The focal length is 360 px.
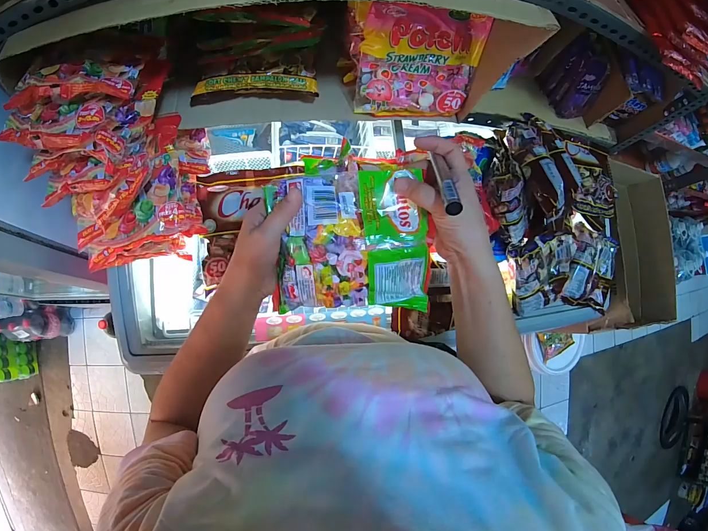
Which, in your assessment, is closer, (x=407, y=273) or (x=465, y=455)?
(x=465, y=455)

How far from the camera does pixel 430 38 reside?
34.8cm

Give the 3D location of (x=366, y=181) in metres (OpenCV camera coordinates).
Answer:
(0.013, -0.083, 0.344)

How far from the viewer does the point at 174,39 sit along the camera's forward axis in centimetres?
37.8

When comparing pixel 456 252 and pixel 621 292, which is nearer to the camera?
pixel 456 252

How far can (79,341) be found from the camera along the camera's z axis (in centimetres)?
111.3

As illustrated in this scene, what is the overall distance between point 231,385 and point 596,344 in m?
1.899

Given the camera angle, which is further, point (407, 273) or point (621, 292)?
point (621, 292)

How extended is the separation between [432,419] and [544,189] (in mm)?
352

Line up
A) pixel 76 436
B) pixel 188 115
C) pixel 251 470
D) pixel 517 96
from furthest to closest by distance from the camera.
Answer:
pixel 76 436
pixel 517 96
pixel 188 115
pixel 251 470

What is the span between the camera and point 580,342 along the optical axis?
1120 millimetres

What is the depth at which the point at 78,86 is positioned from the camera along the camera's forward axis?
0.768 ft

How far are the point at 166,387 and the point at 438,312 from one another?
0.384m

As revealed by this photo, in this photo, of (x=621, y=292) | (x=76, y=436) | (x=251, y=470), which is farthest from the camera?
(x=76, y=436)

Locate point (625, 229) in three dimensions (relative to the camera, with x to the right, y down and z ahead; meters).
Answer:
(0.880, -0.128, 0.891)

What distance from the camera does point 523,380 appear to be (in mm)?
349

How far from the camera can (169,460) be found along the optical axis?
219mm

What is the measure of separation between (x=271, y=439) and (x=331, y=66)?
1.529 ft

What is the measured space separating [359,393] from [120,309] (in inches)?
16.83

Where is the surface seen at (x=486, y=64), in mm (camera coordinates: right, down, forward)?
(173, -262, 383)

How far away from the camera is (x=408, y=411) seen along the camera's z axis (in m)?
0.240

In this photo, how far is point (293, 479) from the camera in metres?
0.191

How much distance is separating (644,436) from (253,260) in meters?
2.548
